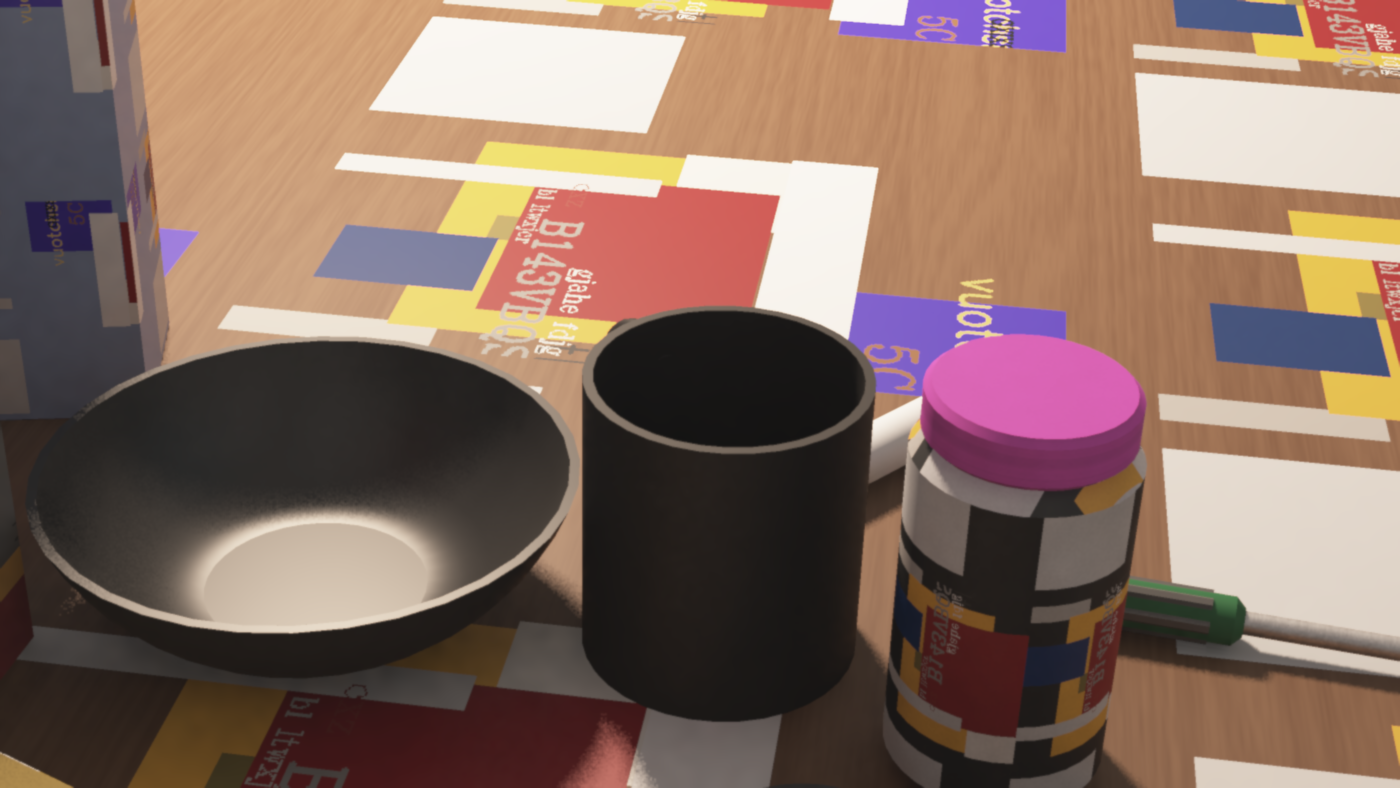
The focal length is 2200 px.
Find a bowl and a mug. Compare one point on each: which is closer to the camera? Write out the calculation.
Bowl: pixel (304, 501), depth ≈ 70.4 cm
Mug: pixel (723, 530), depth ≈ 59.0 cm
Depths: 59.0 < 70.4
Closer to the camera: mug
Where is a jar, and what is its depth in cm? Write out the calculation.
Position in the image: (1013, 564)
Edges: (898, 553), (1129, 574)
Span in pixels = sqrt((1129 - 898)^2 + (574 - 553)^2) = 232 px
Physical span ≈ 5.9 cm
Distance = focal length * physical span / span in pixels = 2200 * 5.9 / 232 = 55.9 cm
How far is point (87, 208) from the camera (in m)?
0.714
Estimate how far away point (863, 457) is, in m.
0.607
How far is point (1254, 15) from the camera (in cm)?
112.2
